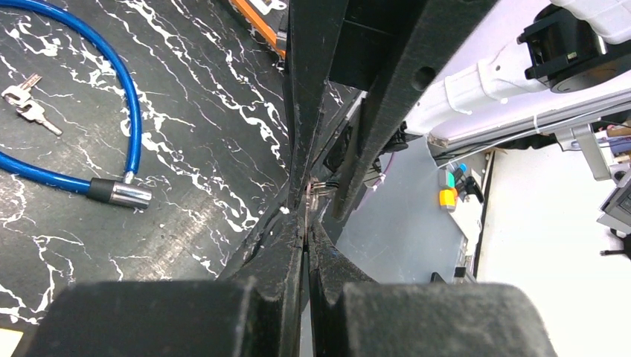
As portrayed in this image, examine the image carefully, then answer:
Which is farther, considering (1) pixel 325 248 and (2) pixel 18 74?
(2) pixel 18 74

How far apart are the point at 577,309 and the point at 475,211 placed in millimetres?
1544

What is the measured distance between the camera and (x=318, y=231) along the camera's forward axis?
117 millimetres

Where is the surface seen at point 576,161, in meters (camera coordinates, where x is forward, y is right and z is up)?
(2.427, 2.038, 0.152)

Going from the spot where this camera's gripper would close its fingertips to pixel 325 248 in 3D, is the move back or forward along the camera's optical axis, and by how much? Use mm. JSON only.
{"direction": "back", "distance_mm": 49}

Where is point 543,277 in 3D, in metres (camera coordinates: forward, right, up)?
(2.089, 1.538, -0.633)

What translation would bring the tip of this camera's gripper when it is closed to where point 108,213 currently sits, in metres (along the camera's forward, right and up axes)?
(0.201, -0.219, -0.017)

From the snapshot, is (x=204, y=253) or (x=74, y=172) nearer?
(x=74, y=172)

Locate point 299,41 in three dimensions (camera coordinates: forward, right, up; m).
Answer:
(0.118, -0.004, 0.052)

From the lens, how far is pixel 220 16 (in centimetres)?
50.8

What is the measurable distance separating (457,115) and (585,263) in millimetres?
2230

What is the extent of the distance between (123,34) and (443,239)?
798 mm

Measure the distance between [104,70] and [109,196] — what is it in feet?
0.516

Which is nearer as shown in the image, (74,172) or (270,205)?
(74,172)

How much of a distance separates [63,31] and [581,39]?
0.569m

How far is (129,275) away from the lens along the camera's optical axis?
0.352m

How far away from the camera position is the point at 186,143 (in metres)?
0.427

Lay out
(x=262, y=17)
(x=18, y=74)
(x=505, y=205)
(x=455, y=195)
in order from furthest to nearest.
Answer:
(x=505, y=205), (x=455, y=195), (x=262, y=17), (x=18, y=74)

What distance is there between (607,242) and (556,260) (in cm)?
30.7

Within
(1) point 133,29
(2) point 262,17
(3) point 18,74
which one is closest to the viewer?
(3) point 18,74

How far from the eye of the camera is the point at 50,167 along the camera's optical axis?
0.325 meters

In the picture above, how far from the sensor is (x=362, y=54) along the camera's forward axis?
0.137 meters

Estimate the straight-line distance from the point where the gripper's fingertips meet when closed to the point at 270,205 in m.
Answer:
0.353

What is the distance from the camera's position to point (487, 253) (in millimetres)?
2471

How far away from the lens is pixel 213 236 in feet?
1.394

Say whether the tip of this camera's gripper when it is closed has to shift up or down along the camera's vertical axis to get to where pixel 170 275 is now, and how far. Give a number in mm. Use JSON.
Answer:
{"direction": "down", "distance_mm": 94}

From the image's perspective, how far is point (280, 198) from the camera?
0.511 m
